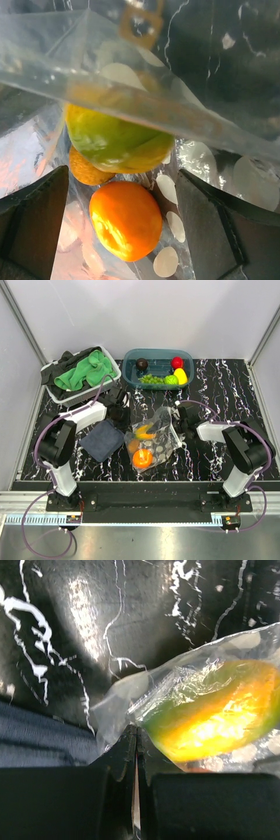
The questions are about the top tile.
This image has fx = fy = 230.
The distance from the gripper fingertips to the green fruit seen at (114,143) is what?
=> 3 centimetres.
